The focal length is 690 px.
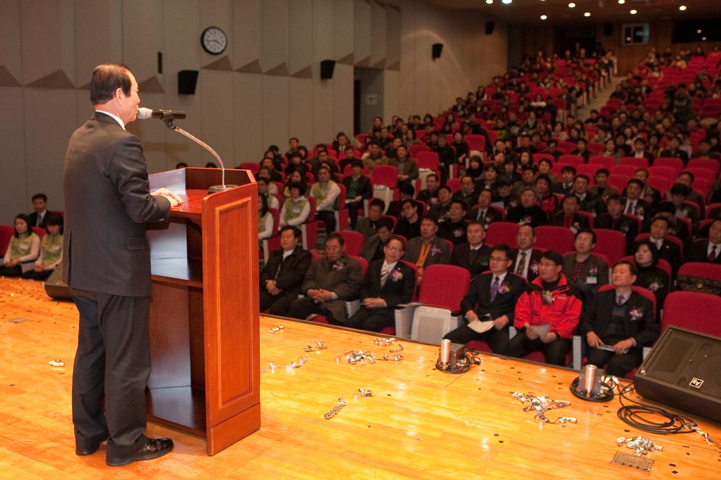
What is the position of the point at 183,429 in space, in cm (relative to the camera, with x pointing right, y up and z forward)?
(-63, -67, 245)

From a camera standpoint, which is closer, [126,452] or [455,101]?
[126,452]

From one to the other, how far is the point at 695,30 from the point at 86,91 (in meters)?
16.2

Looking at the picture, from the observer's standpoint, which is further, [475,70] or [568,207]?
[475,70]

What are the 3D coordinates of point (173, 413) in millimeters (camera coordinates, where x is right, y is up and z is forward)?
(-691, -640, 2539)

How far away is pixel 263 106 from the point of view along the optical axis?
990 cm

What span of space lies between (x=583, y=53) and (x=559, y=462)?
1651 cm

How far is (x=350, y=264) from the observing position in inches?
181

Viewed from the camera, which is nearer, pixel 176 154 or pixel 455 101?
pixel 176 154

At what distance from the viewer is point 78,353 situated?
2.26m

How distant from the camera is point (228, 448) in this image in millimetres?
2387

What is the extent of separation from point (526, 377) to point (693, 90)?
10.9m

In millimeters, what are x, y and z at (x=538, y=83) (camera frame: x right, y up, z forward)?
(3842, 3385, 14883)

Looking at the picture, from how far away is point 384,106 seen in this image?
507 inches

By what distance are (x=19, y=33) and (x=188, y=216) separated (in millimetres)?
5744

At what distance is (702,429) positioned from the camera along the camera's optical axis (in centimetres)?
262

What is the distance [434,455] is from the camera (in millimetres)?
2373

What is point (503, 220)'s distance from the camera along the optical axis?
6215 millimetres

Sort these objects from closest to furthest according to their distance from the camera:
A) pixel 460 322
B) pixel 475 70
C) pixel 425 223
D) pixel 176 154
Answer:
pixel 460 322
pixel 425 223
pixel 176 154
pixel 475 70

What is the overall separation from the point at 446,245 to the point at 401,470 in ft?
9.43

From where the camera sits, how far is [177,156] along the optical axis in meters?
8.61

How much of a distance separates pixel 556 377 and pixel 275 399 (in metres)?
1.27

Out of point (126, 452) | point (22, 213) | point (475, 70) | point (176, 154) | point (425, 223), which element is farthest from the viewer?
point (475, 70)
